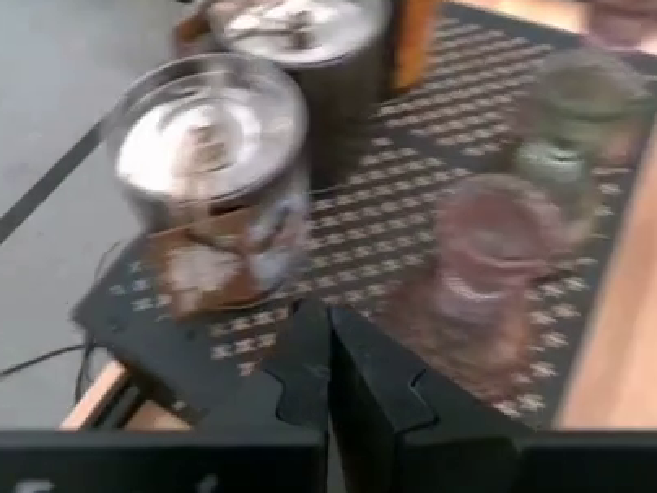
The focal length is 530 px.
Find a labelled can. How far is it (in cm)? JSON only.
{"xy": [205, 121], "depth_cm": 20.6}
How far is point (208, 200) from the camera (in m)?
0.18
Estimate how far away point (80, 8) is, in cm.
206.8
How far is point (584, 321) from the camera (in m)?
0.24
